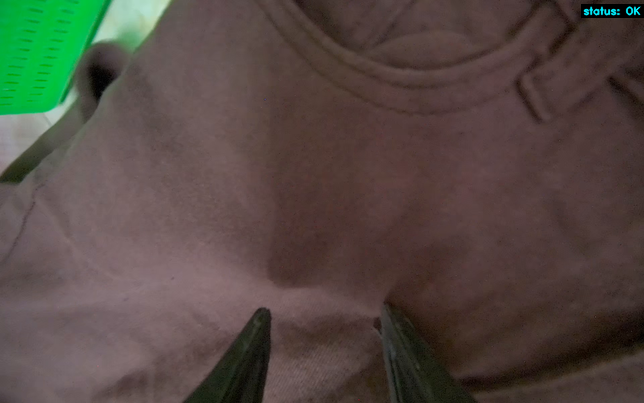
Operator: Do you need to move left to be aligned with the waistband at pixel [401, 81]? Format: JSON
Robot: {"value": false}
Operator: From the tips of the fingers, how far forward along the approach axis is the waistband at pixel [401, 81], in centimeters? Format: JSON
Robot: {"value_cm": 3.8}
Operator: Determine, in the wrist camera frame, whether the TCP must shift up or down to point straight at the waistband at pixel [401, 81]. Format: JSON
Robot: {"value": "up"}
